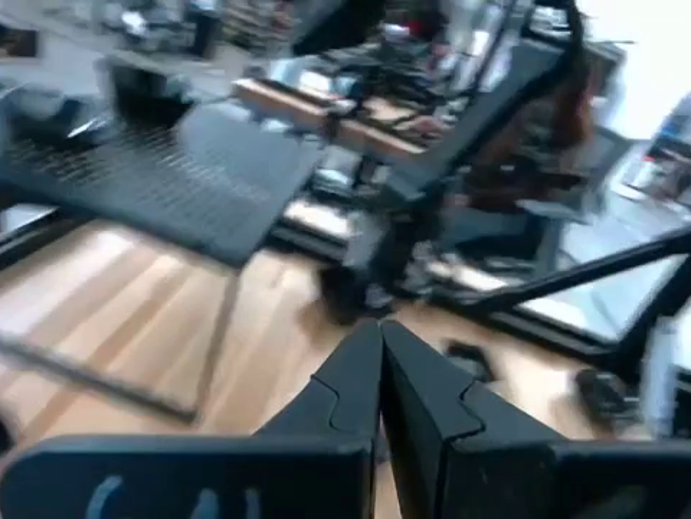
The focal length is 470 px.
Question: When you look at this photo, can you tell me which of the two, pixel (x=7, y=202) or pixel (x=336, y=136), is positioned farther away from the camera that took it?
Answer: Probably pixel (x=336, y=136).

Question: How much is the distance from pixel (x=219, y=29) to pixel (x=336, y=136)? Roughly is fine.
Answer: Somewhere around 10 ft.

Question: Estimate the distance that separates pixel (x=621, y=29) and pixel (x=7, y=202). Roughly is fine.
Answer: About 16 ft, straight-line.

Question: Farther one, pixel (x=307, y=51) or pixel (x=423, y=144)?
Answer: Pixel (x=423, y=144) is the farther one.

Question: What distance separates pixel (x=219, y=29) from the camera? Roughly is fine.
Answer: 13 ft.

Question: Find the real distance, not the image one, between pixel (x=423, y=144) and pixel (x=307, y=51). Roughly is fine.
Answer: Close to 4 ft.

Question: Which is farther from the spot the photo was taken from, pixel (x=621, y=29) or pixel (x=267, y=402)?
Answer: Pixel (x=621, y=29) is further away.

